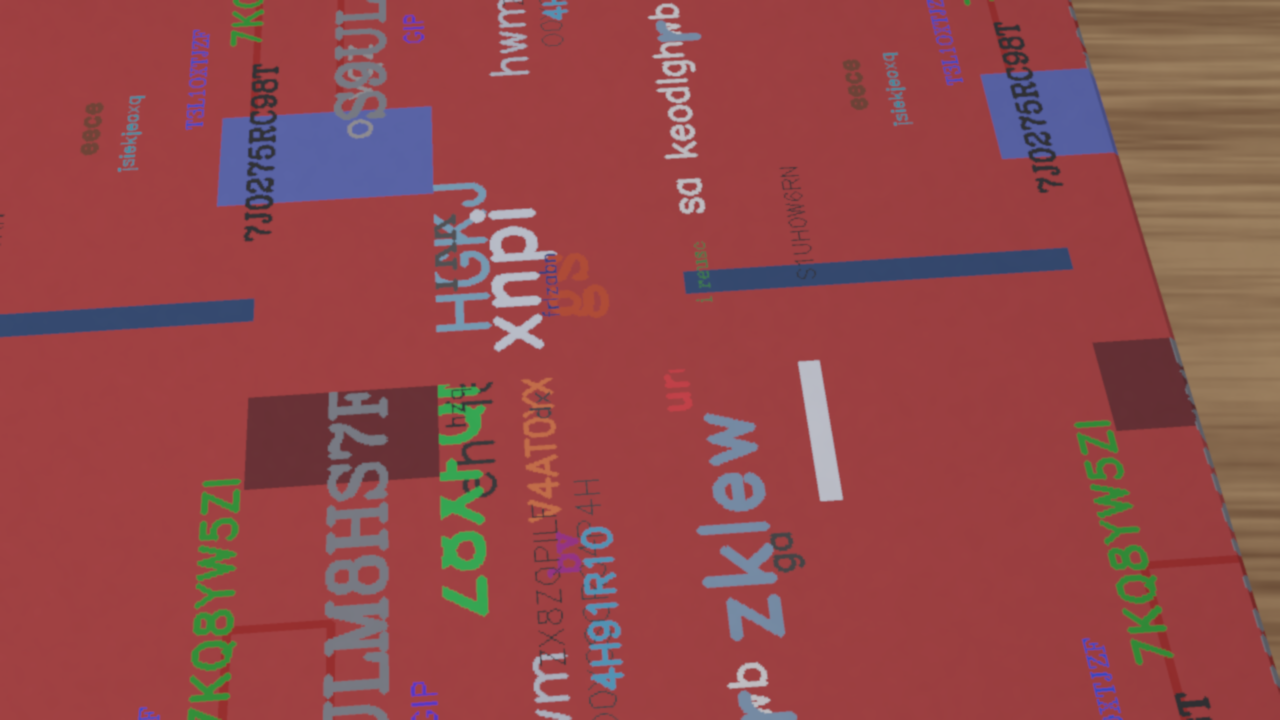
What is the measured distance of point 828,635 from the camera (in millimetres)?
204

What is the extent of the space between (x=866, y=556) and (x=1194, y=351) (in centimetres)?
10.9

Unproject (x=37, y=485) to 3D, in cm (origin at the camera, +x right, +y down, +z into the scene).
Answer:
(-6.9, 1.4, 21.5)

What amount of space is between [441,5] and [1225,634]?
0.133 meters

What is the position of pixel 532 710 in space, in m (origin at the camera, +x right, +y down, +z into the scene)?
(-0.011, 0.037, 0.199)

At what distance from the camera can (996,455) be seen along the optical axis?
218 millimetres

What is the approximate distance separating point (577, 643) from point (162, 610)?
0.046 m

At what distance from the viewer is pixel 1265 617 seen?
26.9cm

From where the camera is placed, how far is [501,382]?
22.3 centimetres

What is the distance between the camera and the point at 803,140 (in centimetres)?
24.6

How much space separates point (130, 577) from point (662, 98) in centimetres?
9.4

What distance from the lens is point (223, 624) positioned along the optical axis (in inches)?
8.05

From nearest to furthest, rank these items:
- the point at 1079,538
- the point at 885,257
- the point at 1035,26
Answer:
the point at 1079,538 < the point at 885,257 < the point at 1035,26

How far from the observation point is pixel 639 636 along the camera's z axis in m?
0.204

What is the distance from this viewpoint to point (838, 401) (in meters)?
0.222

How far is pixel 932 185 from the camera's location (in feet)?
0.792

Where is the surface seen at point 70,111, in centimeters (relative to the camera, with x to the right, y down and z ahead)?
(-7.5, -3.3, 24.9)

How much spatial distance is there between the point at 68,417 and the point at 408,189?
0.051 metres

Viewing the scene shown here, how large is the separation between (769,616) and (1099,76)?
0.162m

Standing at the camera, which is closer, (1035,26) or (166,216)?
(166,216)

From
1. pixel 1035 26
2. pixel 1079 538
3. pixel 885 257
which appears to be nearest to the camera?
pixel 1079 538

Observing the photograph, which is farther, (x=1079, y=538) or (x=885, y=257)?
(x=885, y=257)
